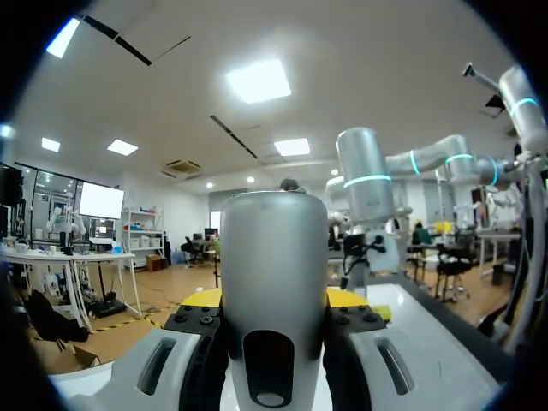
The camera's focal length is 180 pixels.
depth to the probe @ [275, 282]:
6.6 cm
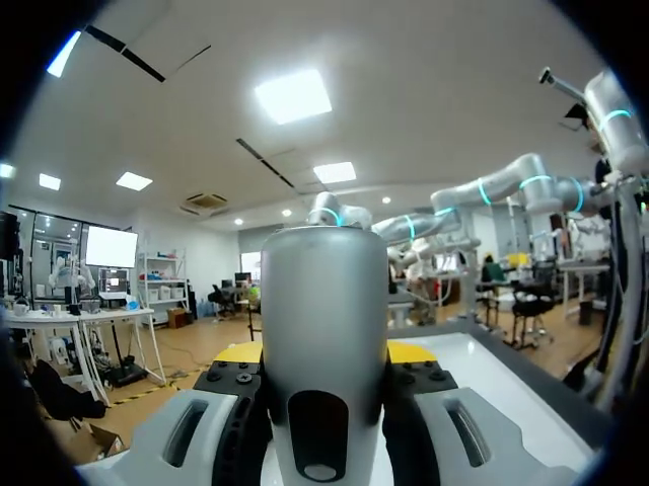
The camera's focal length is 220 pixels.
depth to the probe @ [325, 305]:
6.8 cm
